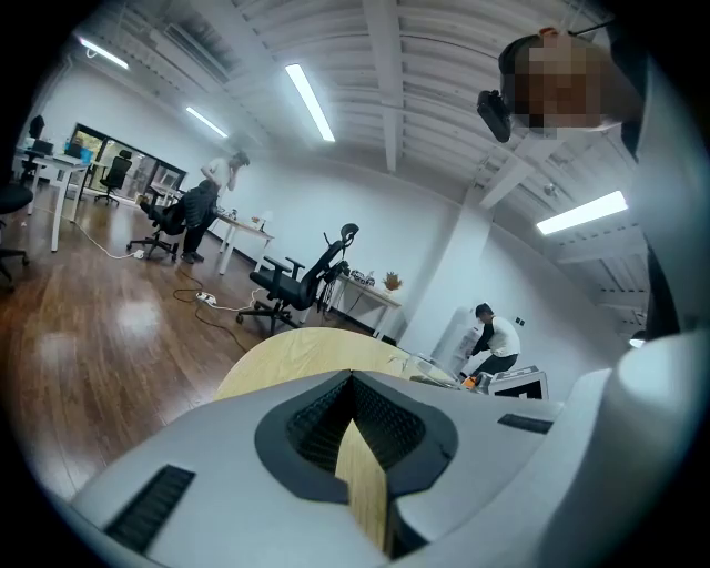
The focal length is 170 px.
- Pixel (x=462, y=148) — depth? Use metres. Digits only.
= 1.67
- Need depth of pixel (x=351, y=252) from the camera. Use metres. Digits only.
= 2.82
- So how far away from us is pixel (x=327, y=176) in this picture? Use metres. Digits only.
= 2.90
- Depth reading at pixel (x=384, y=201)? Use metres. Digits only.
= 2.67
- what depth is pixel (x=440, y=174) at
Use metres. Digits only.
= 2.39
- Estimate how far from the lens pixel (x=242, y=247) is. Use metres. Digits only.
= 3.45
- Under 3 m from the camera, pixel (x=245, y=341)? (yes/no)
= Yes.
